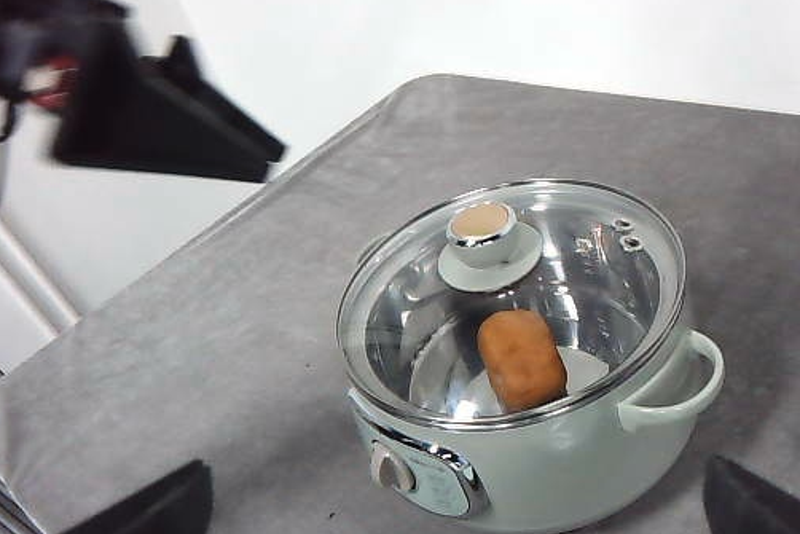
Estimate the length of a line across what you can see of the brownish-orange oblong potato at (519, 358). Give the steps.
True span ≈ 4.9 cm
Edge pixels: (489, 369), (555, 346)
Span in pixels = sqrt((555 - 489)^2 + (369 - 346)^2) = 70 px
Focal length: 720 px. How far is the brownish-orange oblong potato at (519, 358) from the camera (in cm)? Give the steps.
Distance = focal length * true span / span in pixels = 720 * 4.9 / 70 = 50.4 cm
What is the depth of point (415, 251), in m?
0.56
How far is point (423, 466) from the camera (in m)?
0.44
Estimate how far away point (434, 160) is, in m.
0.92
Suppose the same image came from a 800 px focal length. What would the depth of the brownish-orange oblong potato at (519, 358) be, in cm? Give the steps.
Distance = focal length * true span / span in pixels = 800 * 4.9 / 70 = 56.0 cm
